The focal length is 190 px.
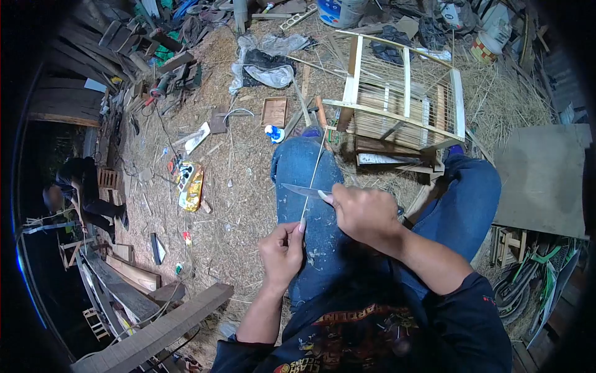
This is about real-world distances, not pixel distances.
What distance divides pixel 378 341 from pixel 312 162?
327 mm

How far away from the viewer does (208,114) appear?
3.046 feet

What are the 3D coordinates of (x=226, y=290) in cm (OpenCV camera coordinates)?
(-41.3, 51.2, 84.1)

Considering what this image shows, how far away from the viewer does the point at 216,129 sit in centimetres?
92.5

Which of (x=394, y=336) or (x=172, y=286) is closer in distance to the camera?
(x=394, y=336)

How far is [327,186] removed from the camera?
0.35m

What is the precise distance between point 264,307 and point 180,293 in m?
1.11

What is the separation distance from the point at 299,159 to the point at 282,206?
0.10m

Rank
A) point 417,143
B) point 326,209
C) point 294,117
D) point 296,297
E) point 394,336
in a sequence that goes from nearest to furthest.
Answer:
1. point 394,336
2. point 326,209
3. point 296,297
4. point 417,143
5. point 294,117

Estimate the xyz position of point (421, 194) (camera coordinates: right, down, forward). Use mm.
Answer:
(511, 13, 733)

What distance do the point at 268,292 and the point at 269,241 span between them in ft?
0.36

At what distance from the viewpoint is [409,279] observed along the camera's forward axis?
1.230 ft

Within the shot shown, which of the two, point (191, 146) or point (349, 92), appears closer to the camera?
point (349, 92)

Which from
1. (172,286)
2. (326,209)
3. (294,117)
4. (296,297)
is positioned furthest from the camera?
(172,286)

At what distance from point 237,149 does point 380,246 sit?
0.84 m

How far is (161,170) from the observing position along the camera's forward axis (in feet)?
3.54

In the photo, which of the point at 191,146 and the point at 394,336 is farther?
the point at 191,146

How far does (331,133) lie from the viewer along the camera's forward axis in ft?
2.70

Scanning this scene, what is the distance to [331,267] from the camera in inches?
14.91

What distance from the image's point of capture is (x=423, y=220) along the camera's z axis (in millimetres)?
432

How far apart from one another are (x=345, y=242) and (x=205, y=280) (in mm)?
1010

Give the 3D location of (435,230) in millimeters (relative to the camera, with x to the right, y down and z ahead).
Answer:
(301, 89, 362)

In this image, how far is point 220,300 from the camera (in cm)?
81.4
